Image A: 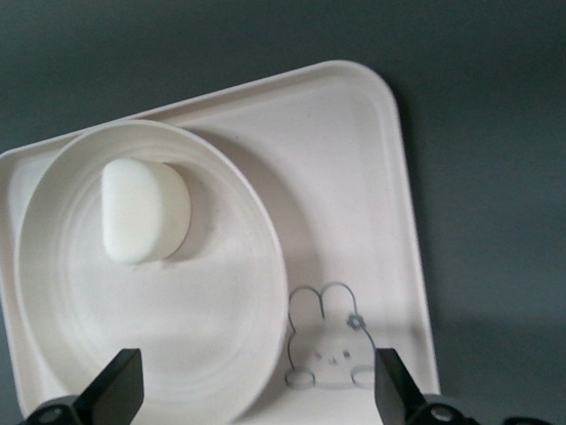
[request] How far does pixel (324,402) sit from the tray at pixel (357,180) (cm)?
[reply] 12.9
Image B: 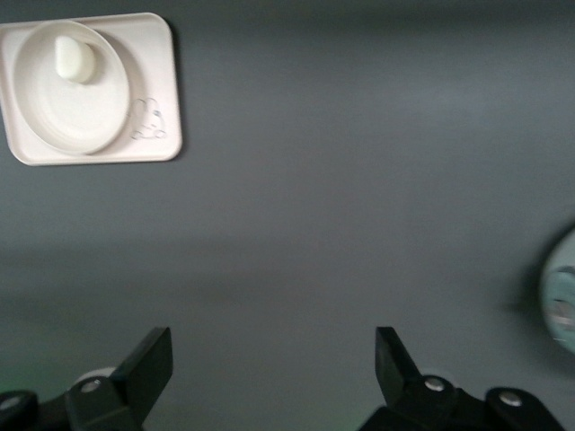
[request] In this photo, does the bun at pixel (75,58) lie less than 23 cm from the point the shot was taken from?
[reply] No.
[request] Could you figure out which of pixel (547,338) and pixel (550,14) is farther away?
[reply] pixel (547,338)
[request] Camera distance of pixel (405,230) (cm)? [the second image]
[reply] 54.8
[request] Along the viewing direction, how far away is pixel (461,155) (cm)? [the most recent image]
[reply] 51.7
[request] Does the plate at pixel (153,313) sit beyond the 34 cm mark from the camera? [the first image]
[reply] No.
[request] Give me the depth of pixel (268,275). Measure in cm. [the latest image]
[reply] 58.8
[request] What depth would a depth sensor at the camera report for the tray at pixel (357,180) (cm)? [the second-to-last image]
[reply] 21.7
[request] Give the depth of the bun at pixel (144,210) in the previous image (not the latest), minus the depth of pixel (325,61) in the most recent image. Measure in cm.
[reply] -29.8
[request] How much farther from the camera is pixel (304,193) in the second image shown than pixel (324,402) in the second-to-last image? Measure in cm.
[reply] 32.8
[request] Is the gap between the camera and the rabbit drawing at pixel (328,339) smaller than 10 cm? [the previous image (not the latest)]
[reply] No.
